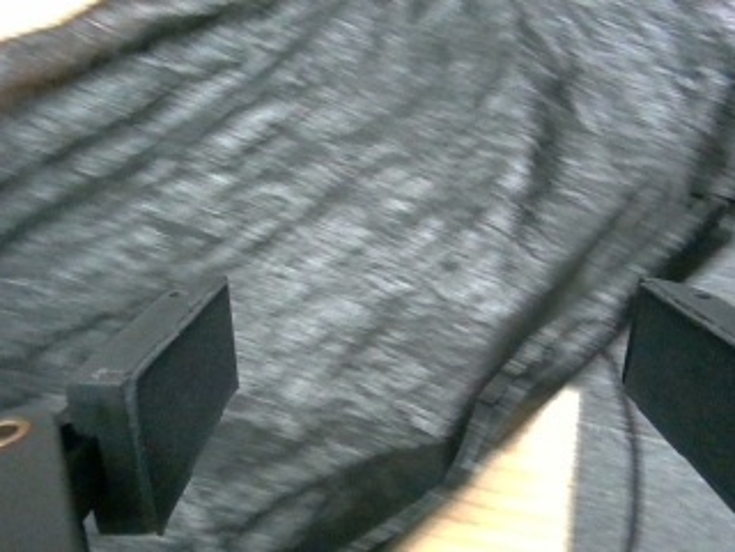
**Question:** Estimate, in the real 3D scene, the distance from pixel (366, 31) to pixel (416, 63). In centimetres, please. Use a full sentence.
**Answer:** Measured in 3D, the distance from pixel (366, 31) to pixel (416, 63) is 2.5 cm.

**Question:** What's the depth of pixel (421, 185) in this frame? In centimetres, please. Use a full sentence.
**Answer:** Pixel (421, 185) has a depth from the camera of 16.7 cm.

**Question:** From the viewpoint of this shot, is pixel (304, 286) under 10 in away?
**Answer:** yep

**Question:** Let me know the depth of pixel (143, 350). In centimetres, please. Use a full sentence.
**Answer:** Along the camera's viewing axis, pixel (143, 350) is 6.8 cm out.

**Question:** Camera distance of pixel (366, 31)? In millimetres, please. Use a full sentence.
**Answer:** The distance from the camera to pixel (366, 31) is 193 mm.

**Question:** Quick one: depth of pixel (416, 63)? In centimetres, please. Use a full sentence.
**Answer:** Along the camera's viewing axis, pixel (416, 63) is 18.6 cm out.

